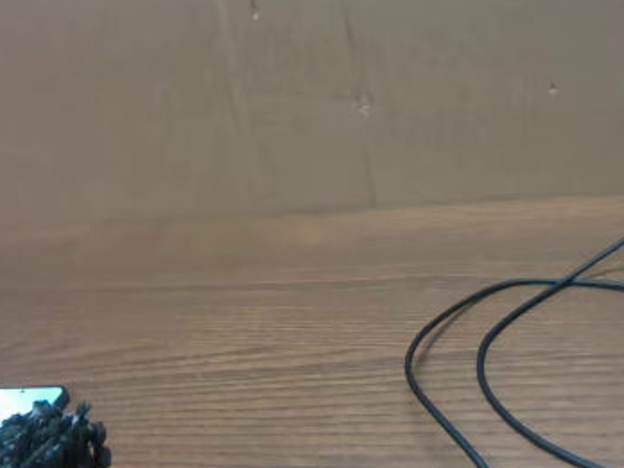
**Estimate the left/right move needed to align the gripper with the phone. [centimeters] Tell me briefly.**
Best guess: 27.2 centimeters to the left.

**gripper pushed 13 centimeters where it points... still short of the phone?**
Yes

